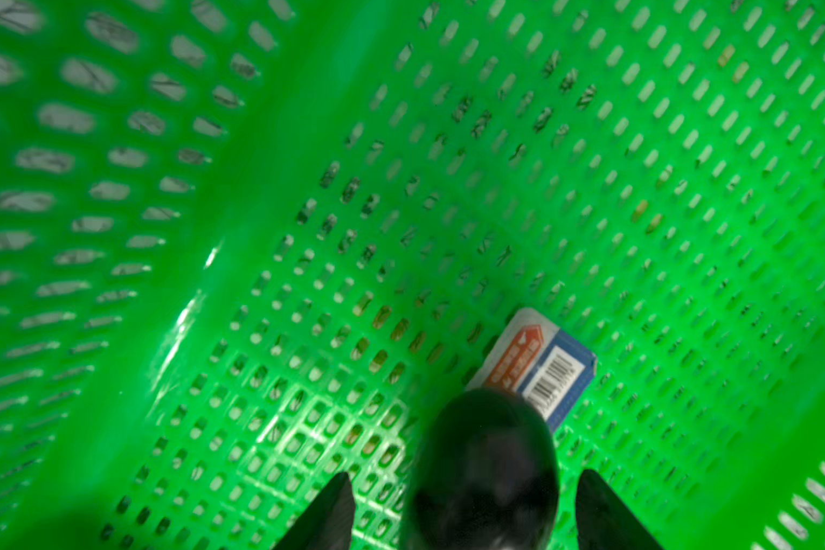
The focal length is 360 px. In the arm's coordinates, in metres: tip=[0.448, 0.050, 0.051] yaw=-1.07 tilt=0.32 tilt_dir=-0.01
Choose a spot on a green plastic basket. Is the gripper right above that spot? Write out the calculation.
Green plastic basket: pixel (273, 169)
Spot straight below the gripper: (460, 486)
Gap right in the picture ~ -0.045 m
Gap up in the picture ~ 0.077 m
Picture right, in the arm's axes = (cos(yaw), sin(yaw)) = (cos(-1.07), sin(-1.07)) = (0.480, -0.877)
Picture up, in the arm's axes = (-sin(yaw), cos(yaw)) = (0.877, 0.480)
Move = gap right * picture right + gap up * picture up = -0.045 * (0.480, -0.877) + 0.077 * (0.877, 0.480) = (0.046, 0.076) m
New position = tip + move = (0.448, 0.050) + (0.046, 0.076) = (0.494, 0.126) m
Length of the move = sqrt(0.046**2 + 0.076**2) = 0.089 m
Lined up (within 0.02 m)? 0.089 >= 0.02, so no
